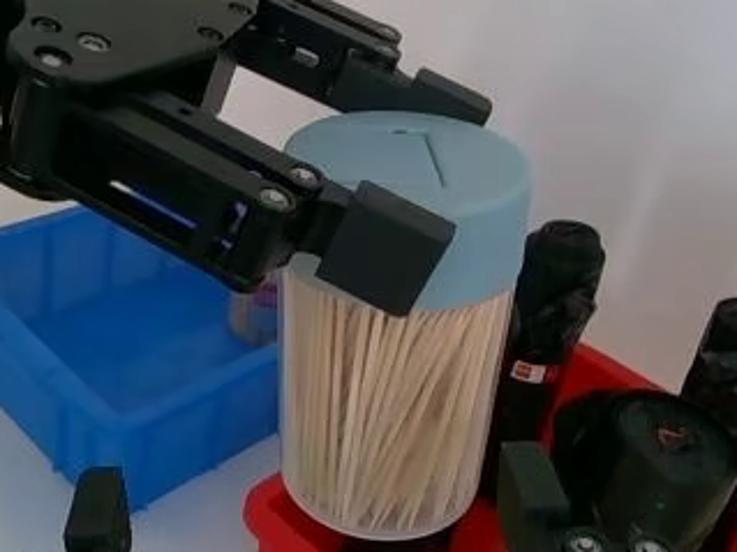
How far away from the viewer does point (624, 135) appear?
580 millimetres

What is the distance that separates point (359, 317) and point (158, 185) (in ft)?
0.154

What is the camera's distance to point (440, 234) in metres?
0.151

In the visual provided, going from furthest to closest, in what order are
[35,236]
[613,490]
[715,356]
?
[35,236]
[715,356]
[613,490]

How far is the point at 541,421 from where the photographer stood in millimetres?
485

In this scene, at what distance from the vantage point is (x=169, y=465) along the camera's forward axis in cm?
44.8

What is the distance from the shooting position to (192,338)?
1.881 feet

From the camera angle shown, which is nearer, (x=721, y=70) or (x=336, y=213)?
(x=336, y=213)

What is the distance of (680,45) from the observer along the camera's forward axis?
21.27 inches

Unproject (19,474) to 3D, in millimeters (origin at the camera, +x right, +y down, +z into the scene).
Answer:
(-176, 100, 453)

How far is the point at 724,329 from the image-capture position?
40.1 cm

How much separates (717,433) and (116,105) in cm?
26.2

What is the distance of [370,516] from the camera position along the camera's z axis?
19.7cm

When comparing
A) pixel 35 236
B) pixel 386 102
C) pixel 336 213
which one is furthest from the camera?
pixel 35 236

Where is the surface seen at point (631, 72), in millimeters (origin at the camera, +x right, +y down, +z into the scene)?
(161, -126, 564)

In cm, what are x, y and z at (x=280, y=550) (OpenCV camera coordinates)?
(-3.5, 10.8, 36.8)

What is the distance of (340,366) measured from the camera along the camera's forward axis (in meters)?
0.178

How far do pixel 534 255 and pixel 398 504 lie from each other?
0.862 feet

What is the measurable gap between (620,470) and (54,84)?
0.811 ft

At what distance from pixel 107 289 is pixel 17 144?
45.2 cm

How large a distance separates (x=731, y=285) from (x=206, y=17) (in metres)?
0.471

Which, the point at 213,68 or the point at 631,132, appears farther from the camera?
the point at 631,132

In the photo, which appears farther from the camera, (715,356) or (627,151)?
(627,151)
